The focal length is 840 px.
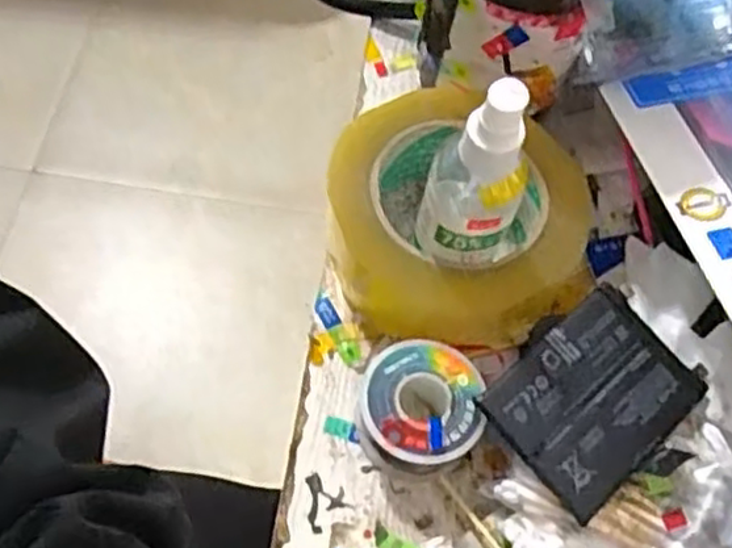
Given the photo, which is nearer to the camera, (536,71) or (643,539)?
(643,539)

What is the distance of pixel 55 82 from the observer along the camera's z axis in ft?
4.538

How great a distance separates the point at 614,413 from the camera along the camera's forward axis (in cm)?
36.3

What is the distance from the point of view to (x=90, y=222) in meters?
1.273

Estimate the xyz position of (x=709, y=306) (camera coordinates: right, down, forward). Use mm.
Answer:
(157, 15, 394)

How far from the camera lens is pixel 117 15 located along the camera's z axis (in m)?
1.409

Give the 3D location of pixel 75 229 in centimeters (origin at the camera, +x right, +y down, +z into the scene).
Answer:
(-44.2, -6.8, 126.6)

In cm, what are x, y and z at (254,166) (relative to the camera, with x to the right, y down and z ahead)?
(-17.3, -16.7, 129.7)

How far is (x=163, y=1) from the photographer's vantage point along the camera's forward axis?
1.411 metres

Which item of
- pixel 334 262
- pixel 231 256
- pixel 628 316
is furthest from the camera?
pixel 231 256

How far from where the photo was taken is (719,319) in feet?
1.286

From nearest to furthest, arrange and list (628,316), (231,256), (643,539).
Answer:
(643,539)
(628,316)
(231,256)

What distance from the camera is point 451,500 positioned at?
374 millimetres

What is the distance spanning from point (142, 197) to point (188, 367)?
0.327 m

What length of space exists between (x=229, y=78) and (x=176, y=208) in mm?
233

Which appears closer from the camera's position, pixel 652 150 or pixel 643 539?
pixel 643 539

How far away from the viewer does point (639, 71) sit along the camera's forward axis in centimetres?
40.6

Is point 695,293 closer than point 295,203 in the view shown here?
Yes

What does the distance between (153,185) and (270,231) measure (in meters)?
0.202

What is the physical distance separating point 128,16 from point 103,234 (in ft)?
1.326

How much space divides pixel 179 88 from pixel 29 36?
0.292m

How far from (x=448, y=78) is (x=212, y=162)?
0.928m

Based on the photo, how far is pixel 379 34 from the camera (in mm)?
499
